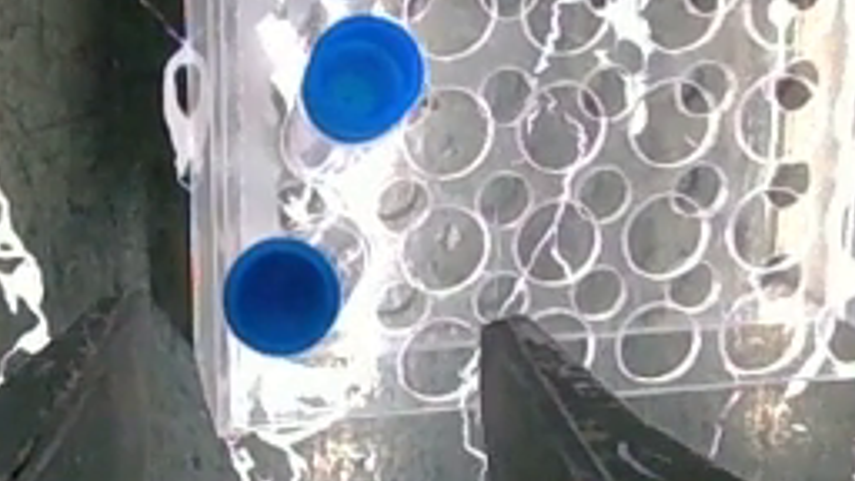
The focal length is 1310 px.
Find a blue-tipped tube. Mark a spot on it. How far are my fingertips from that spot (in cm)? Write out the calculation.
Where the fingertips would meet: pixel (325, 332), depth: about 14.9 cm
Blue-tipped tube: pixel (282, 282), depth: about 14.7 cm
Forward = object depth - fingertip depth = 14.7 - 14.9 = -0.2 cm
Right of the fingertips: about -0.5 cm
Down from the fingertips: about -0.6 cm
Distance = sqrt(forward^2 + right^2 + down^2) = sqrt((-0.2)^2 + (-0.5)^2 + (-0.6)^2) = 0.8 cm
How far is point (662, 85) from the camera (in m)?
0.24
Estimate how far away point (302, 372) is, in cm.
24.1
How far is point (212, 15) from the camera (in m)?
0.22
